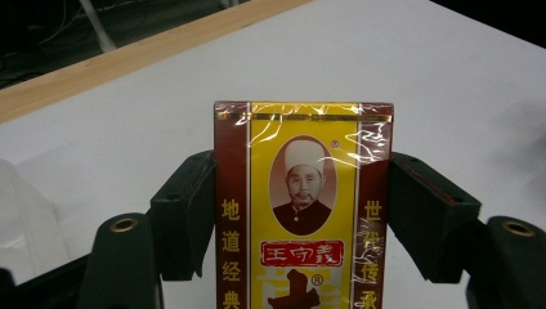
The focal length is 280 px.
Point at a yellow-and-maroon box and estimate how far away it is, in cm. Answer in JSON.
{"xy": [301, 151], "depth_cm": 8.6}
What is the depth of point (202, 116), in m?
0.28
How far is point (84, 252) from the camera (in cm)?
20.2
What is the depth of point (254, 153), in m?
0.09
